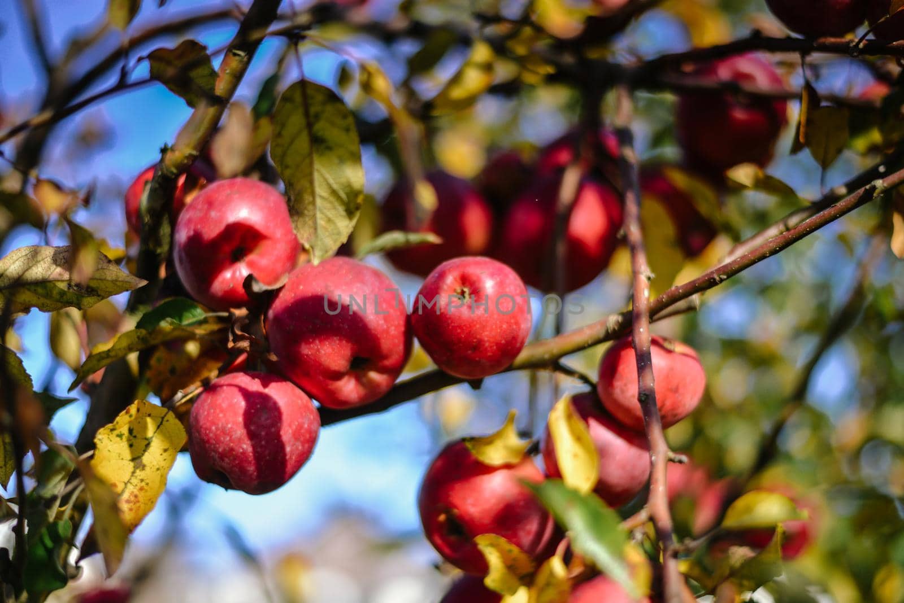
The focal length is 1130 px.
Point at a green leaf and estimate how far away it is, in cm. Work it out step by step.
Position in the image: (317, 164)
Opposite edges: (305, 79), (330, 254)
Size in pixels = √((330 − 305)² + (254 − 79)²) = 177 px
Actual size ≈ 8.5 cm
Depth = focal length × actual size ÷ size in pixels = 1130 × 8.5 ÷ 177 = 54.3 cm
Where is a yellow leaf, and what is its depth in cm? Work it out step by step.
Position in the image: (138, 457)
Opposite edges: (123, 523), (149, 402)
Size in pixels = √((149 − 123)² + (523 − 402)²) = 124 px
Actual size ≈ 5.5 cm
Depth = focal length × actual size ÷ size in pixels = 1130 × 5.5 ÷ 124 = 50.1 cm
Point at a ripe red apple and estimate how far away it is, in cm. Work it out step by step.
Position in the image: (339, 331)
Opposite edges: (307, 265), (373, 400)
Size in pixels = √((373 − 307)² + (400 − 265)²) = 150 px
Actual size ≈ 7.2 cm
Depth = focal length × actual size ÷ size in pixels = 1130 × 7.2 ÷ 150 = 54.2 cm
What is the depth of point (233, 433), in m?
0.505
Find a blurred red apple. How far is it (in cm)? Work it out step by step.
Position in the image: (481, 507)
Opposite edges: (421, 493), (553, 525)
Size in pixels = √((553 − 421)² + (525 − 493)²) = 136 px
Actual size ≈ 6.7 cm
Depth = focal length × actual size ÷ size in pixels = 1130 × 6.7 ÷ 136 = 55.7 cm
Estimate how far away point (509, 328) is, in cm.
53.2
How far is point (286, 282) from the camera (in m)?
0.543
